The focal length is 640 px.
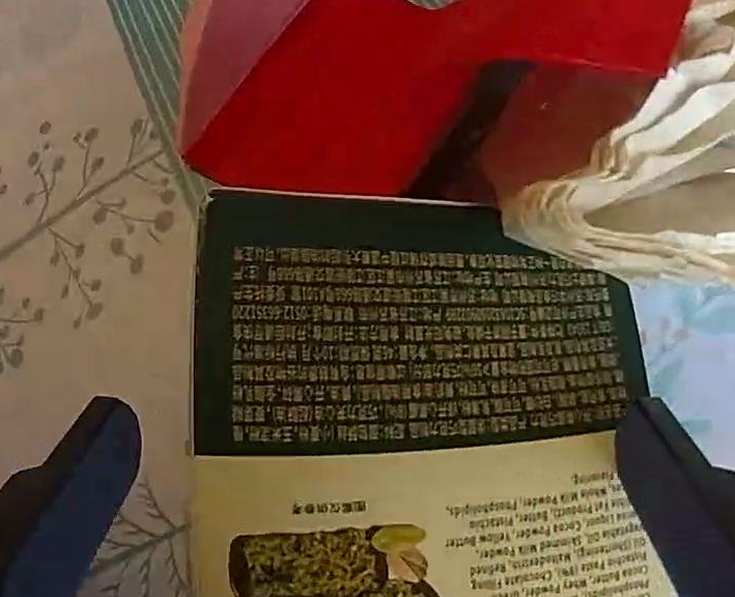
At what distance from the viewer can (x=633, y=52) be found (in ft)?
0.28

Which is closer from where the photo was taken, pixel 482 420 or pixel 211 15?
pixel 482 420

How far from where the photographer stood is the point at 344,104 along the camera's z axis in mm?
185

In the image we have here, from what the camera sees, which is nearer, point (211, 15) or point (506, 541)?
point (506, 541)

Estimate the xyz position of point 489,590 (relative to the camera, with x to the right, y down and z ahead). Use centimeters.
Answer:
(2.2, 5.6, 11.0)

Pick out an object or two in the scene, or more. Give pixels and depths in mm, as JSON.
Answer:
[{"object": "worktop", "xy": [2, 149], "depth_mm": 198}, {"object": "red carton", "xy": [396, 56], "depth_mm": 192}, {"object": "green snack box", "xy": [386, 398], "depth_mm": 122}]

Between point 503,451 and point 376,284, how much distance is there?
4.2 centimetres

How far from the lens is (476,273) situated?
0.13 meters

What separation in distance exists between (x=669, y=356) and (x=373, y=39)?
0.438 feet

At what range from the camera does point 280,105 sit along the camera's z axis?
0.19 m

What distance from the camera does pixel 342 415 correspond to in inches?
4.76

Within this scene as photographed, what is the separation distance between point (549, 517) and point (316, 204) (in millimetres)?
81

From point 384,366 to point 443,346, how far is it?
13 mm

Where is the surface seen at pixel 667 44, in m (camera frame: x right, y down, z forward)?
(0.047, -0.038, 0.086)

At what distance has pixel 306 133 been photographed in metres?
0.18

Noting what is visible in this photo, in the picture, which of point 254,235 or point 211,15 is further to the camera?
point 211,15

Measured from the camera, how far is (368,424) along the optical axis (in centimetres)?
12.1

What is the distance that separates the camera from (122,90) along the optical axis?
0.20 meters
